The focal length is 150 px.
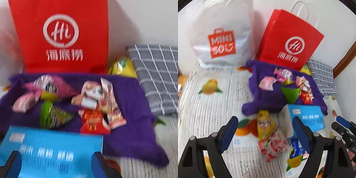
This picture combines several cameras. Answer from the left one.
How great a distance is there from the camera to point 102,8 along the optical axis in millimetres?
292

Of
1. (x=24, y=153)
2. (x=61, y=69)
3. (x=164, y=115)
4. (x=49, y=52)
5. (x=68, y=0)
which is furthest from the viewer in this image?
(x=61, y=69)

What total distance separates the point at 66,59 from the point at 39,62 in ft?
0.249

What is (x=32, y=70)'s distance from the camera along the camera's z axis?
1.291 feet

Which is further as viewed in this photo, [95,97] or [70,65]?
[70,65]

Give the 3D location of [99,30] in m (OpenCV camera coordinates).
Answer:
(0.030, -0.138, 0.324)

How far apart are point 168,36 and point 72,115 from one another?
412 mm

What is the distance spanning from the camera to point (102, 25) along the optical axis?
0.318 metres

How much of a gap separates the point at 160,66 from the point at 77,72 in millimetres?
249

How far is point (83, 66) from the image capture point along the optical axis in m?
0.383

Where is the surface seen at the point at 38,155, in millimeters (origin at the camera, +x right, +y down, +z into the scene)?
(-65, 88, 170)

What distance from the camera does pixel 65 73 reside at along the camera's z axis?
391 mm

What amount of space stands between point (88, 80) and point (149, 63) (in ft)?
0.624

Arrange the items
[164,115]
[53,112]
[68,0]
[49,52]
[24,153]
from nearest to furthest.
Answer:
[24,153] < [53,112] < [68,0] < [164,115] < [49,52]

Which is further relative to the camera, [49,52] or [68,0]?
[49,52]

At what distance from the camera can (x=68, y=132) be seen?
0.269m

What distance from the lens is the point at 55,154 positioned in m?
0.174

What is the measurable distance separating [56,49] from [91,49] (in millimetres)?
87

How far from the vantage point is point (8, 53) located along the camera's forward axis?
1.172ft

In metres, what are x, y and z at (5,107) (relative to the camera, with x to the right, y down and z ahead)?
(-0.192, 0.038, 0.295)

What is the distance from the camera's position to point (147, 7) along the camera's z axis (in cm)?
37.4

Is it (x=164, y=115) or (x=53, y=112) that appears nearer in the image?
(x=53, y=112)

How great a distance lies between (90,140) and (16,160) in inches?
4.99
